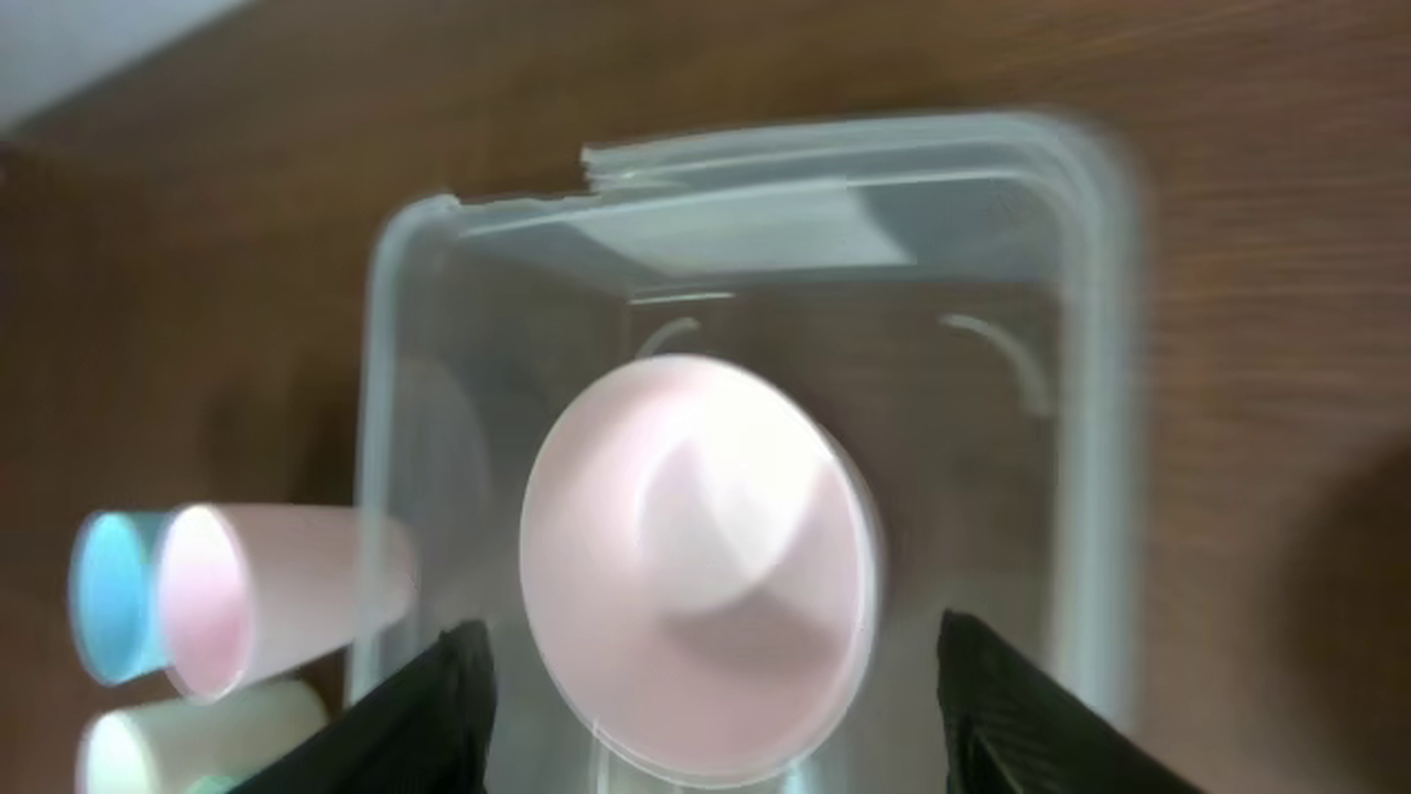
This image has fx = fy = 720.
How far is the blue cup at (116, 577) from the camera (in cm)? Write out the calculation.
Actual span ≈ 7.9 cm
Edges: (115, 684), (118, 512)
Apparent span = √((118 − 115)² + (684 − 512)²) = 172 px
Distance = focal length × actual span ÷ apparent span = 720 × 7.9 ÷ 172 = 33.1 cm
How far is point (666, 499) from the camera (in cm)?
21.3
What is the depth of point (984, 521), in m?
0.211
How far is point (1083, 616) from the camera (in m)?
0.194
